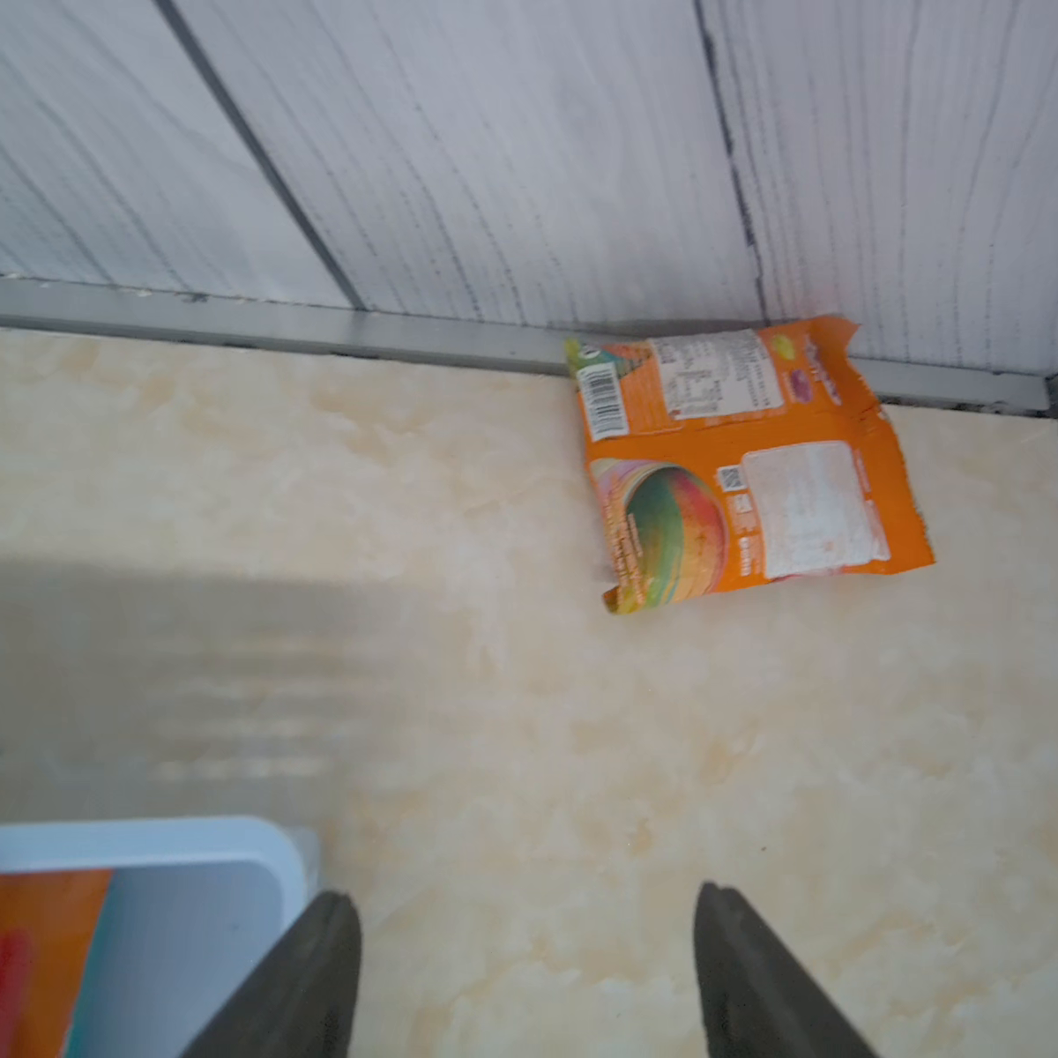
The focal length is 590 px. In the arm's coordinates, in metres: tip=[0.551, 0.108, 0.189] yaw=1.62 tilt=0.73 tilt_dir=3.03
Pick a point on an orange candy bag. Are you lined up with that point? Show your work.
Orange candy bag: pixel (750, 468)
Where the gripper would land if lowered straight down: (479, 792)
Offset right in the picture ≈ 0.125 m
Offset up in the picture ≈ 0.139 m
Picture right, in the arm's axes = (cos(yaw), sin(yaw)) = (cos(1.62), sin(1.62)) = (-0.049, 0.999)
Picture up, in the arm's axes = (-sin(yaw), cos(yaw)) = (-0.999, -0.049)
Move = offset right × picture right + offset up × picture up = 0.125 × (-0.049, 0.999) + 0.139 × (-0.999, -0.049) = (-0.145, 0.118) m
Goal = tip + move = (0.551, 0.108) + (-0.145, 0.118) = (0.406, 0.226) m
Distance to move = √((-0.145)² + 0.118²) = 0.187 m
Lined up (within 0.02 m)? 0.187 ≥ 0.02, so no
